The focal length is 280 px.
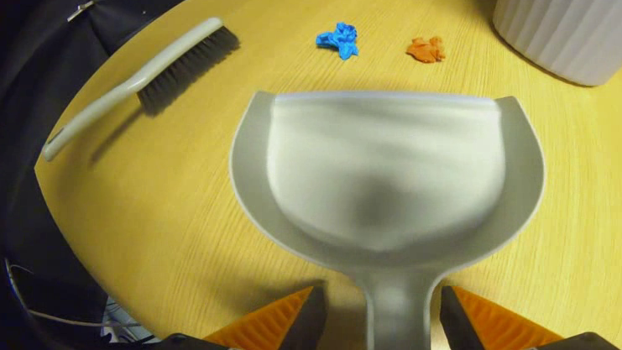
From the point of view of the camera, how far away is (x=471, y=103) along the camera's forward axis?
0.165 meters

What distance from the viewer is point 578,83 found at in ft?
0.573

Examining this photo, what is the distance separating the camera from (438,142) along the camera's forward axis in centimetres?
16.5

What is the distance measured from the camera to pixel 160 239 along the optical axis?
20.5cm

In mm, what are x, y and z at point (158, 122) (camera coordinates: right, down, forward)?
(-181, -66, 269)

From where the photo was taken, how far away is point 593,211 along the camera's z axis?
5.08 inches

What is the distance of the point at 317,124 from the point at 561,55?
26.8 centimetres

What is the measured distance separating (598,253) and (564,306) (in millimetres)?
62

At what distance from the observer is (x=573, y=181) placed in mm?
145

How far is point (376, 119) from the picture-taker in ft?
0.617

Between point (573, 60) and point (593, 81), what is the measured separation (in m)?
0.051

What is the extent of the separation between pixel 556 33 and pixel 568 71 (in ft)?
0.187

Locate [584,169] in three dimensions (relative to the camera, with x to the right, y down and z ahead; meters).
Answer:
(0.238, -0.008, 0.145)

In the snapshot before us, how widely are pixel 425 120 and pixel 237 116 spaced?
0.164m

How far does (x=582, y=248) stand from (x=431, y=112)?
0.597 ft

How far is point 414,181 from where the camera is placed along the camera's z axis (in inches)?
6.24

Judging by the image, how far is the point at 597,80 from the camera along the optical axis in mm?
153

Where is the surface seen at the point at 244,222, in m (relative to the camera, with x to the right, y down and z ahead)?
(-0.050, 0.039, 0.193)
